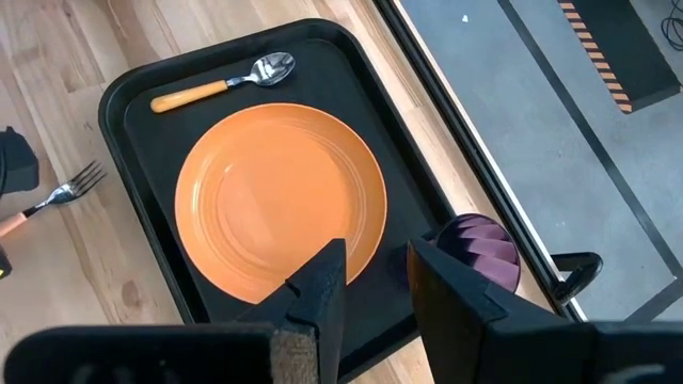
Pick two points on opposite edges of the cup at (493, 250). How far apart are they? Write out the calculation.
Physical size ≈ 7.8 cm
Endpoints: (449, 223), (520, 267)
Size in the image = √((520 − 449)² + (267 − 223)²) = 84 px
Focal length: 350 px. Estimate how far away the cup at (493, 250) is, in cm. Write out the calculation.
Depth = focal length × physical size ÷ size in the image = 350 × 7.8 ÷ 84 = 32.5 cm
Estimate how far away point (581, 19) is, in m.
1.908
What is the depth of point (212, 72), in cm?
47.1
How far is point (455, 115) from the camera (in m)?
0.528
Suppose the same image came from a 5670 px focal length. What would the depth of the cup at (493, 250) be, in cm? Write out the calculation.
Depth = focal length × physical size ÷ size in the image = 5670 × 7.8 ÷ 84 = 526.5 cm
